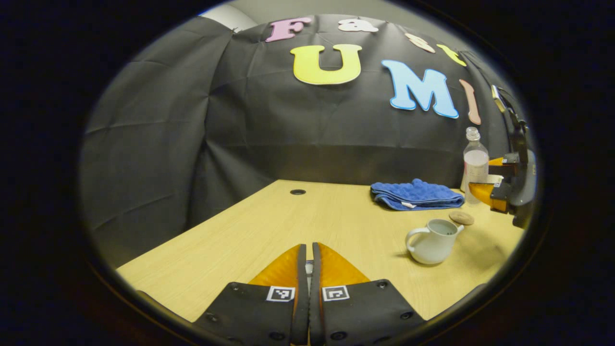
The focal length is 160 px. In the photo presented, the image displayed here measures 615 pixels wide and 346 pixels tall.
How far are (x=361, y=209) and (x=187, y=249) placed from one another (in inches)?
18.05

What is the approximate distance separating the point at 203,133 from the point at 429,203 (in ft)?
3.460

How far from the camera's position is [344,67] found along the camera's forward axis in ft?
1.675

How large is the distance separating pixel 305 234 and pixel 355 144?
0.452m

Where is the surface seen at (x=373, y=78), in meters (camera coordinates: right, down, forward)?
(0.295, -0.504, 0.510)

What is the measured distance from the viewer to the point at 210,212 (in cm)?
75.6

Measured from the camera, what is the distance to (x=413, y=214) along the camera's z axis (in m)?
0.365

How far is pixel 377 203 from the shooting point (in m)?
0.466

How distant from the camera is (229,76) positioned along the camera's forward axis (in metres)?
0.594

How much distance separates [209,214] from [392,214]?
2.991 feet

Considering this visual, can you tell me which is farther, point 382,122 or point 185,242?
point 382,122

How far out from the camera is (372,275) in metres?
0.173

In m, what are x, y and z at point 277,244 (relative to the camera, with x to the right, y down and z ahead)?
(-0.057, 0.147, 0.264)

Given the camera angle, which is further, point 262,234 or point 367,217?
point 367,217

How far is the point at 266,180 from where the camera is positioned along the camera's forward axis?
2.385 ft

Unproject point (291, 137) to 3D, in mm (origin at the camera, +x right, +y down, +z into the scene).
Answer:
(-67, -191, 640)

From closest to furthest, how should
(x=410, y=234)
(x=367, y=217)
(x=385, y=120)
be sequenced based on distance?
(x=410, y=234) → (x=367, y=217) → (x=385, y=120)

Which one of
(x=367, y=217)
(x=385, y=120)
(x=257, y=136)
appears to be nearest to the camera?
(x=367, y=217)

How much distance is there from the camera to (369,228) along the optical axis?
1.045ft

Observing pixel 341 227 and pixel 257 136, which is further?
pixel 257 136

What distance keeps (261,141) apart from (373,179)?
1.742 feet

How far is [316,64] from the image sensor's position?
0.535 metres

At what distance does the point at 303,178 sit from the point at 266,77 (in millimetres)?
594
